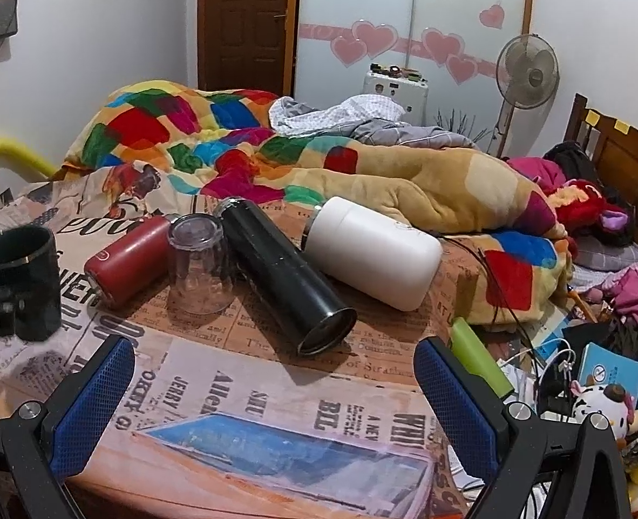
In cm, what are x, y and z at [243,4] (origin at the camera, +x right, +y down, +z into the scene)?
(-53.2, -205.2, 206.4)

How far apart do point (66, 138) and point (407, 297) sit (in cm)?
177.5

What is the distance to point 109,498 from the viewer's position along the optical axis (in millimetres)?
171

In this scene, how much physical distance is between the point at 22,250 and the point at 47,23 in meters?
1.606

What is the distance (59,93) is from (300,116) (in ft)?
4.094

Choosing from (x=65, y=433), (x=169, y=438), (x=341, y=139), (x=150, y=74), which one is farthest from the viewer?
(x=150, y=74)

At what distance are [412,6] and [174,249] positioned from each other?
6.862 feet

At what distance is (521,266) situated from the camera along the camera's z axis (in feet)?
1.837

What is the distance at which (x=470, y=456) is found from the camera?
77 mm

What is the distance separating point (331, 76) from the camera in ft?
6.222

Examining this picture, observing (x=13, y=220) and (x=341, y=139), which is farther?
(x=341, y=139)

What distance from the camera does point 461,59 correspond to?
168.7cm

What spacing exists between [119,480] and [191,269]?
0.200 meters

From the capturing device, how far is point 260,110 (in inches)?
39.75

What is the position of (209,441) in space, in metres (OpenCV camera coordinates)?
(-0.082, 0.146, 0.227)

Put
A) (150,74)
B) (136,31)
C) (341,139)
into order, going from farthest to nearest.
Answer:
(150,74)
(136,31)
(341,139)

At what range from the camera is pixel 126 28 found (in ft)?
4.741

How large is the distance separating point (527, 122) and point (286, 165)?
174.9cm

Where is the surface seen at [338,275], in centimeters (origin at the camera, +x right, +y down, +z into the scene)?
(2.0, 1.7, 34.5)

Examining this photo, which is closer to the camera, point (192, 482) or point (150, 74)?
point (192, 482)

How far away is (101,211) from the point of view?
573 millimetres

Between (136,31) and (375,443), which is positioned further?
(136,31)

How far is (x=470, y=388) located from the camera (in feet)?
0.285
